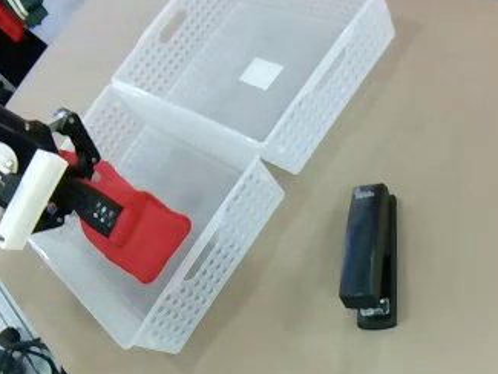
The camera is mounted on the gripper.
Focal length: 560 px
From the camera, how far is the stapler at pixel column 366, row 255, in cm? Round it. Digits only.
42
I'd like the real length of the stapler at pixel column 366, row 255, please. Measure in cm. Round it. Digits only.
12
